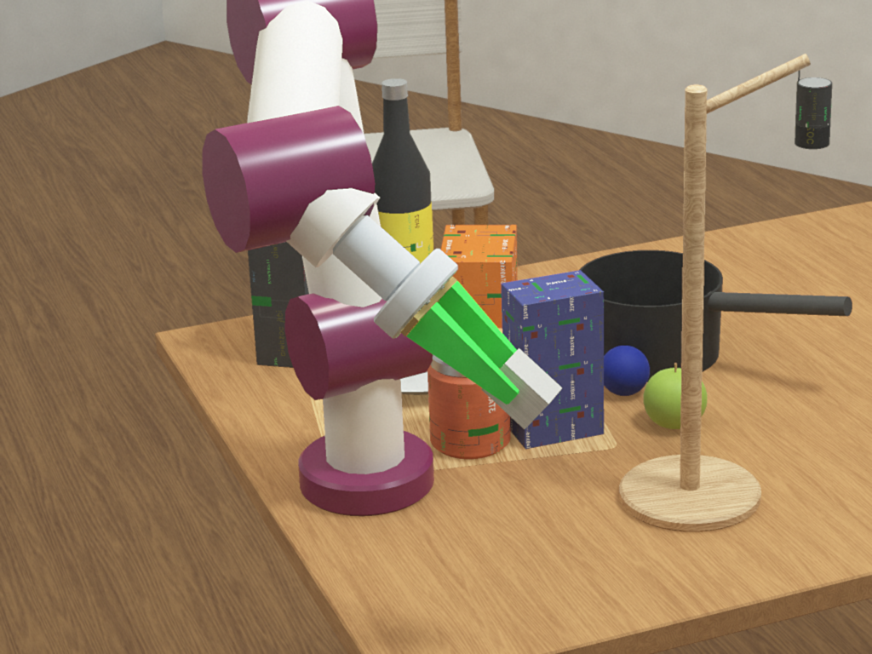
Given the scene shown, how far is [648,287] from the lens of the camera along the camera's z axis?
2.476m

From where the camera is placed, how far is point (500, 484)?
2140mm

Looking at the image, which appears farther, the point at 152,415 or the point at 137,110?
the point at 137,110

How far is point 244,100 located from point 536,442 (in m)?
4.039

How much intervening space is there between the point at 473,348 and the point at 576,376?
466 mm

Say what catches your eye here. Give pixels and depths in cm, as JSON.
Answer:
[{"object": "ball", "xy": [625, 370], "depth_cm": 228.3}, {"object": "block", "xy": [529, 388], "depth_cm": 175.0}]

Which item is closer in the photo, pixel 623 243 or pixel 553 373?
pixel 553 373

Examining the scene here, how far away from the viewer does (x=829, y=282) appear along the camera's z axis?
2.590m

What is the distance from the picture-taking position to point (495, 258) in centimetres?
247.1

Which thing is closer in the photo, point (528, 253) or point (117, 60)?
point (528, 253)

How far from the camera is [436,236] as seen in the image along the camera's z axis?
16.580 ft

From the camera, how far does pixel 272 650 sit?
3395 mm

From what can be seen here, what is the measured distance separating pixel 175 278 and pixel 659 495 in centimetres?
293.3

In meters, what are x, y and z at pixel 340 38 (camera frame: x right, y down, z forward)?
(-0.093, -0.279, 1.986)

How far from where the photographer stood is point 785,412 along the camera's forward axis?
2.265 m

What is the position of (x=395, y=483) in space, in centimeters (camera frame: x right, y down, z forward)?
(-4.1, 15.8, 208.0)

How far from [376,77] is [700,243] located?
14.098 ft

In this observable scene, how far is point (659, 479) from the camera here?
6.911ft
